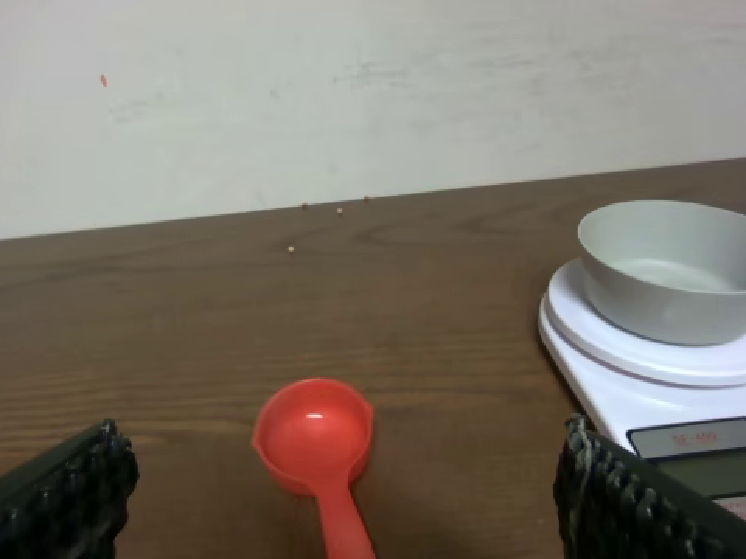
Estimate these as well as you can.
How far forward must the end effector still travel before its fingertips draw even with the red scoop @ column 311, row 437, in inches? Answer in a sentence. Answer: In the gripper's forward direction, the gap from the tips to the red scoop @ column 311, row 437 measures 6.1 in.
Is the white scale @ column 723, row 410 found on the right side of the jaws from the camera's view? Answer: yep
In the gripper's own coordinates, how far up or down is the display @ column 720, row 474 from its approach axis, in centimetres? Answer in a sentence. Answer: For the arm to point straight at the display @ column 720, row 474, its up/down shift in the gripper frame is 11.9 cm down.
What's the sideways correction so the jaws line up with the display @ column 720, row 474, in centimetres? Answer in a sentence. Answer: The horizontal offset in the image from the tool tip to the display @ column 720, row 474 is 18.1 cm to the right.
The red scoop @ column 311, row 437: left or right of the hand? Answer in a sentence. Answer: Relative to the gripper, the red scoop @ column 311, row 437 is on the left.
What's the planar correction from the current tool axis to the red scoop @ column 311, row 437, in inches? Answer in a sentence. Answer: The alignment correction needed for the red scoop @ column 311, row 437 in the gripper's frame is 0.9 in to the left and 5.6 in down.
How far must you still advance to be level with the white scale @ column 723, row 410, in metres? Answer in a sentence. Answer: In the pointing direction, the distance still to close between the jaws and the white scale @ column 723, row 410 is 0.141 m.
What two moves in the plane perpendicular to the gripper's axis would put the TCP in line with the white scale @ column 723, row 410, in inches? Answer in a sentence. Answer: The alignment correction needed for the white scale @ column 723, row 410 in gripper coordinates is 8.0 in to the right and 4.3 in down.
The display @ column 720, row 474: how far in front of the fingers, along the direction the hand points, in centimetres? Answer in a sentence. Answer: To be level with the display @ column 720, row 474, the gripper must still advance 10.6 cm.
